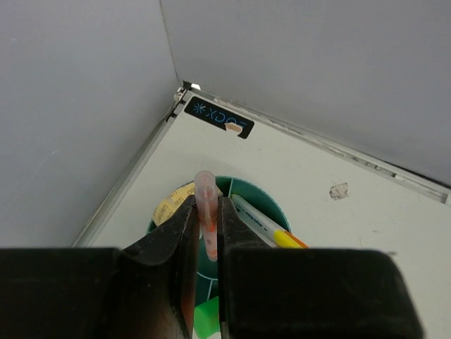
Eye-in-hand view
Prompt: Estimate how far from the lens the dark sticker is.
[A] 48.2 in
[B] 29.0 in
[C] 17.4 in
Response: C

Prompt: Longest visible extent of the dark sticker?
[A] 4.3 in
[B] 8.8 in
[C] 18.0 in
[D] 2.1 in
Response: A

